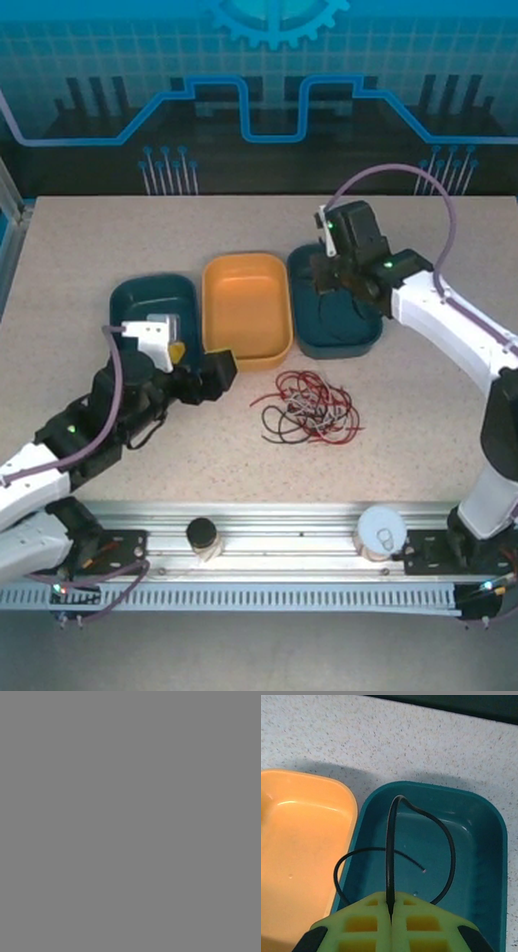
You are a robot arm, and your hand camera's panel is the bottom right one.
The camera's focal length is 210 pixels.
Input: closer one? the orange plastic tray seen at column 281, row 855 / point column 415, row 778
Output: orange plastic tray seen at column 281, row 855
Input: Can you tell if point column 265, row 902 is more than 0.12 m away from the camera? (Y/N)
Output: Y
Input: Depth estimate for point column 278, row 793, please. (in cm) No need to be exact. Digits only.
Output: 30
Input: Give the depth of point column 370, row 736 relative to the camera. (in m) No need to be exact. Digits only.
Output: 0.36
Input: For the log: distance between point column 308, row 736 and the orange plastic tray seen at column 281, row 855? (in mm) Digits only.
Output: 214
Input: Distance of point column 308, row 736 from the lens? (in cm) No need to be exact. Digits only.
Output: 37
